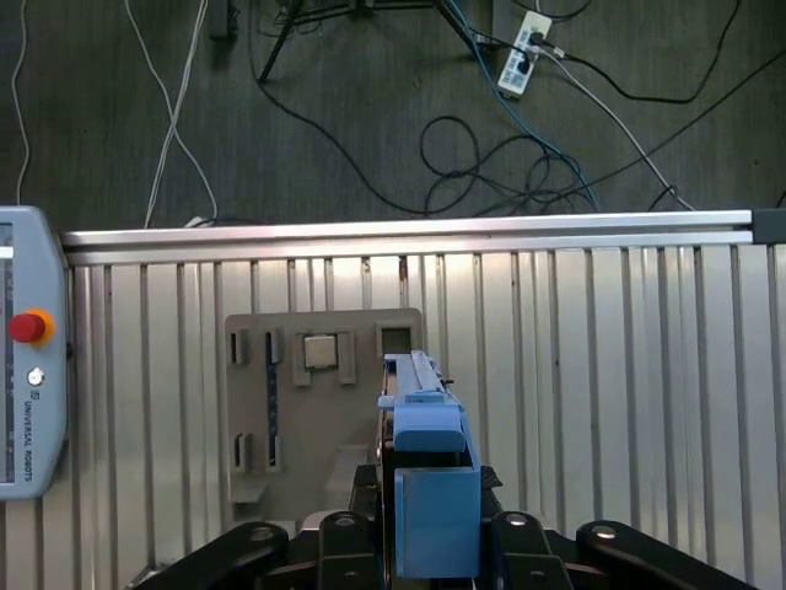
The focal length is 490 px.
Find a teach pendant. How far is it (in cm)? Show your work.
Pixel: (25, 407)
Edges: (34, 207), (34, 498)
Apparent size = 498 - 207 = 291 px
Real size ≈ 29.4 cm
Depth = focal length * real size / apparent size = 490 * 29.4 / 291 = 49.5 cm
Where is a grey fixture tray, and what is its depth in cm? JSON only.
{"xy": [284, 370], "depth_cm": 51.1}
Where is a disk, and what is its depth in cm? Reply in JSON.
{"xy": [429, 424], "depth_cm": 12.6}
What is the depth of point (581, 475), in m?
0.518
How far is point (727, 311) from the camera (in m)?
0.522
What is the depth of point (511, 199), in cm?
137.1
